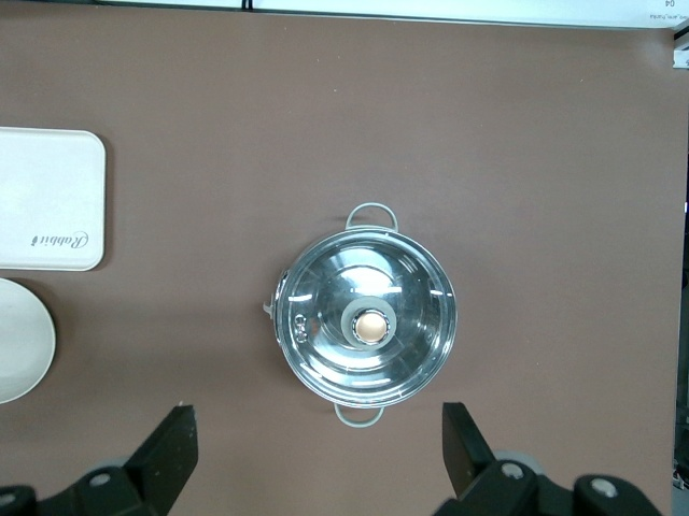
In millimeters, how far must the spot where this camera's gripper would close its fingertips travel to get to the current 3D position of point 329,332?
460

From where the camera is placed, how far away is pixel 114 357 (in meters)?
0.670

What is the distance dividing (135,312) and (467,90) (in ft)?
2.135

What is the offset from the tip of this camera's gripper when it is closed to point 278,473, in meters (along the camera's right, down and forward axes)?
(-0.104, 0.297, 0.527)

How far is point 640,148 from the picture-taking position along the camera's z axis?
27.50 inches

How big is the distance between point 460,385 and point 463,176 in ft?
1.145

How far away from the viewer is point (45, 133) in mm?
644

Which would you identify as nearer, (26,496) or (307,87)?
(26,496)

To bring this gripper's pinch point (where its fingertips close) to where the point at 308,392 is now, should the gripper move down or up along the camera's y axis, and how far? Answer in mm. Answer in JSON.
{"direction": "down", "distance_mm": 161}

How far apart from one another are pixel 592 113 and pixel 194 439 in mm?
781

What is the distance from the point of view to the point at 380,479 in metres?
0.699

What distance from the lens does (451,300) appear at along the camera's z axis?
0.574 m

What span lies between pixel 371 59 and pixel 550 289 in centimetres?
48.4

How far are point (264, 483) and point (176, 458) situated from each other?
64.6 cm

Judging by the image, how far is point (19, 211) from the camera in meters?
0.646

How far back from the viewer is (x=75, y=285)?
2.170 ft

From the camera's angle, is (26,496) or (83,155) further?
(83,155)

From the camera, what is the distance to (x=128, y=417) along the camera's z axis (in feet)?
2.213

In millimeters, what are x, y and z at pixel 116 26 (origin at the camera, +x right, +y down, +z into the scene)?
(-362, -368, 649)

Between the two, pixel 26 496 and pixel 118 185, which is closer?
pixel 26 496

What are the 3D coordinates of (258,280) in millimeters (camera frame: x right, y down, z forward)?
(-143, 33, 677)

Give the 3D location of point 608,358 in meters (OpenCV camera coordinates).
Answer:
(0.450, 0.170, 0.711)

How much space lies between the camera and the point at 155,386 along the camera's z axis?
67.5 cm

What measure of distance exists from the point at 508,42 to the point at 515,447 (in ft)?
2.240

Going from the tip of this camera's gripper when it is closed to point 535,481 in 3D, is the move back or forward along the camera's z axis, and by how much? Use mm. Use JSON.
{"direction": "back", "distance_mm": 64}
